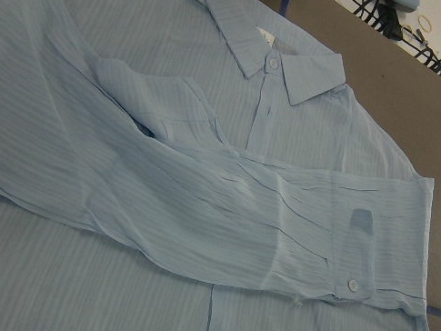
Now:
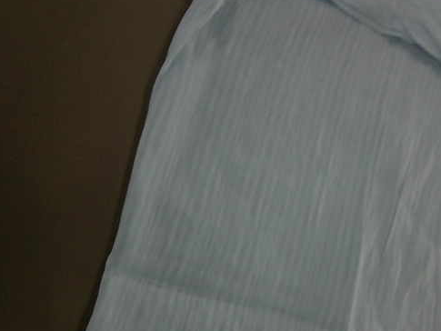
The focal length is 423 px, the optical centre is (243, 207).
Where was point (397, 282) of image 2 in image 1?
out of view
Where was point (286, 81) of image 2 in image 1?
out of view
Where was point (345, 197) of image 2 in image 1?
out of view
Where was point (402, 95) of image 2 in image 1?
[87, 286]
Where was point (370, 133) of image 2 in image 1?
[45, 330]
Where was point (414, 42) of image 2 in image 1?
[105, 233]
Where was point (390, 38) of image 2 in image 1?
[80, 231]
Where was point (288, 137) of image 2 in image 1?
out of view
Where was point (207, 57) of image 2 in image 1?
out of view
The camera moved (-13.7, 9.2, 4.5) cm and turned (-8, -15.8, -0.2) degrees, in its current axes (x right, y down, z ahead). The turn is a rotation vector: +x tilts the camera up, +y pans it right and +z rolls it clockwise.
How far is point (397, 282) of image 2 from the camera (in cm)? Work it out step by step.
Same point in image 1: out of view, so can't triangulate
Depth ~ 27.4 cm
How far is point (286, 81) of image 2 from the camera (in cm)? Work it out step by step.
Same point in image 1: out of view, so can't triangulate
Depth ~ 27.3 cm
